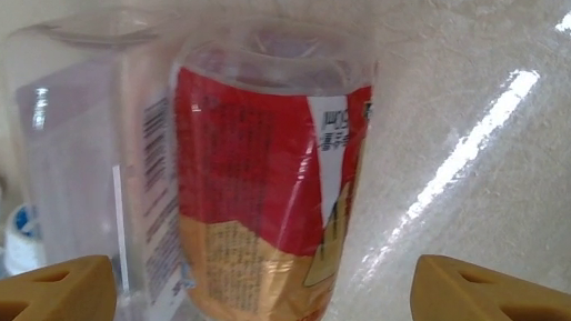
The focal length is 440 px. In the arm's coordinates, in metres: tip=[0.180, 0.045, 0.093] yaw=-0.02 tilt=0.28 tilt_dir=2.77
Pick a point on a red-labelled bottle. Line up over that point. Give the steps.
Red-labelled bottle: at (263, 166)
Spot straight below the gripper: (290, 209)
Gap right in the picture: about -0.007 m
Gap up in the picture: about 0.012 m
Picture right, in the arm's axes = (cos(yaw), sin(yaw)) = (cos(-0.02), sin(-0.02)) = (1.000, -0.020)
Picture up, in the arm's axes = (-sin(yaw), cos(yaw)) = (0.020, 1.000)
Move = gap right * picture right + gap up * picture up = -0.007 * (1.000, -0.020) + 0.012 * (0.020, 1.000) = (-0.007, 0.012) m
New position = tip + move = (0.180, 0.045) + (-0.007, 0.012) = (0.173, 0.057) m
Distance to move = sqrt((-0.007)^2 + 0.012^2) = 0.014 m
Lined up before moving (within 0.02 m)? 0.014 < 0.02, so yes
